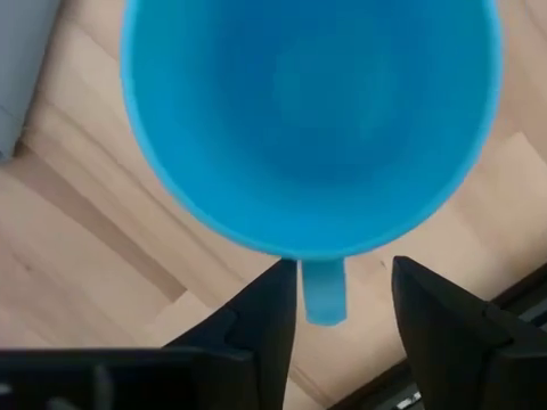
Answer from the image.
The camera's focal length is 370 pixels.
[INFO] the grey cloth at (2, 27) vert. offset from the tool axis, wrist cam: up 7.2 cm
[INFO] the grey cloth at (2, 27) approach depth from the gripper tips: 8.0 cm
[INFO] the grey cloth at (2, 27) side relative to gripper (left/right): left
